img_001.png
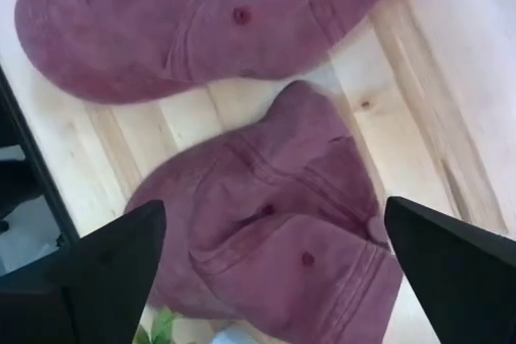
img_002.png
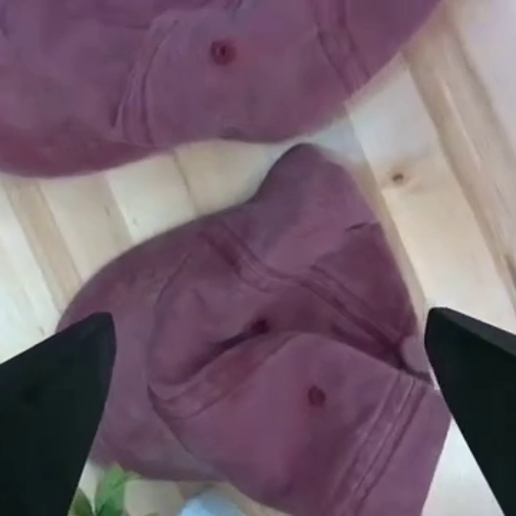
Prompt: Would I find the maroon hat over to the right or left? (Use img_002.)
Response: left

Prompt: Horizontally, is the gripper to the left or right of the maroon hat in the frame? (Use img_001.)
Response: right

